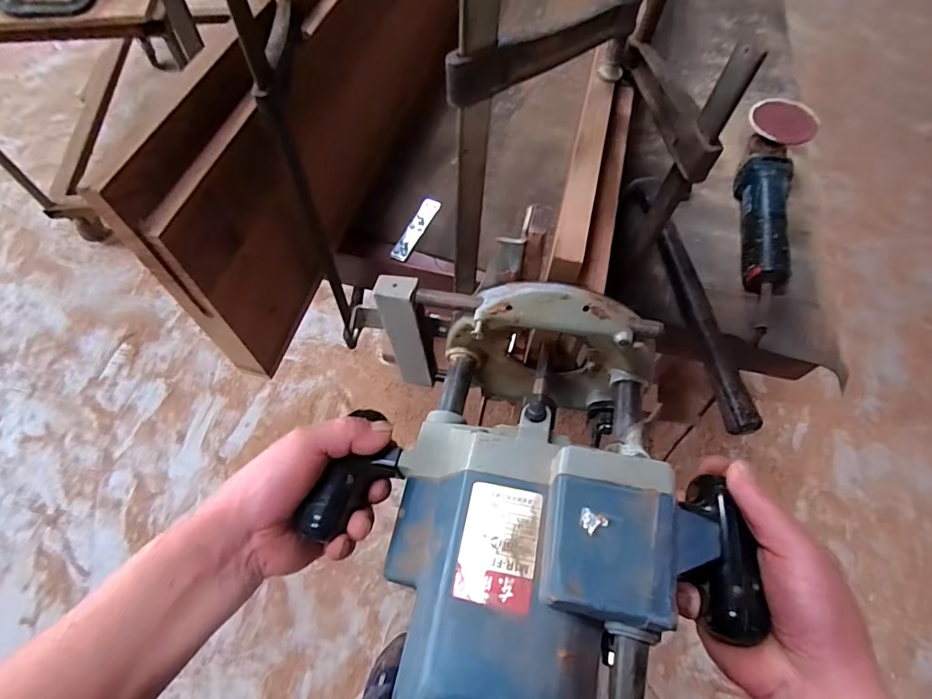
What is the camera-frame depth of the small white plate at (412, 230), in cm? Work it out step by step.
Opposite edges: (435, 200), (396, 260)
Physical size across the line of sight ≈ 11.0 cm
Apparent size = √((435 - 396)² + (260 - 200)²) = 72 px
Focal length ≈ 470 px
Distance = focal length · physical size / apparent size = 470 · 11.0 / 72 = 71.8 cm
